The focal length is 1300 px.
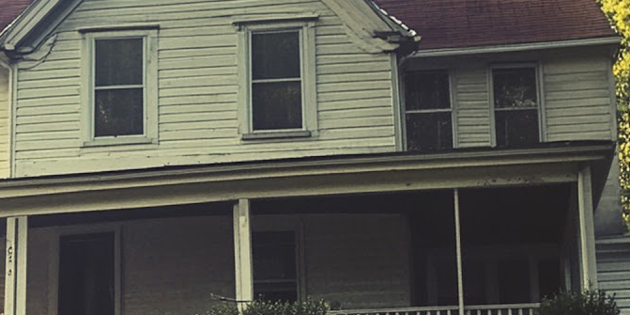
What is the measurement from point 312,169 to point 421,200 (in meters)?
2.89

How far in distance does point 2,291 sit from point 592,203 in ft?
29.7

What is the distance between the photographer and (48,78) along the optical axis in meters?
20.4

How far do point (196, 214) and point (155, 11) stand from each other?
3.48 meters

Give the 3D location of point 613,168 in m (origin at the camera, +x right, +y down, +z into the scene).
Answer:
(4.80, 0.19, 21.94)

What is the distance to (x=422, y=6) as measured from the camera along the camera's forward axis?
2363 centimetres

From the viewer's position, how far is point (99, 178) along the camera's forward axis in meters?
17.1

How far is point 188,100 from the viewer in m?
20.3

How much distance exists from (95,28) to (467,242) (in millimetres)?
7008

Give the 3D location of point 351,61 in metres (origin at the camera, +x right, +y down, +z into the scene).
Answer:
(0.55, -1.48, 20.41)

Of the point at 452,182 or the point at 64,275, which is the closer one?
the point at 452,182

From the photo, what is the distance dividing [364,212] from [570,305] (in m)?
4.83

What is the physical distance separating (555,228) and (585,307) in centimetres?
514

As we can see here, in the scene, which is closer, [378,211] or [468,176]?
[468,176]

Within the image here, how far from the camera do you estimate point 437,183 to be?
669 inches

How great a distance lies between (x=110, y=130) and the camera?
20276mm

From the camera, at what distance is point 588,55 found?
2201cm

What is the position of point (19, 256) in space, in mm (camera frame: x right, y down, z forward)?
(-4004, 1337, 17329)

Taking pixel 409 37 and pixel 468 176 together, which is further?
pixel 409 37

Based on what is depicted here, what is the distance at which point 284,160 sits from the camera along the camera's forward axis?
16849 millimetres

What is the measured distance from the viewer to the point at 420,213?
65.9 feet
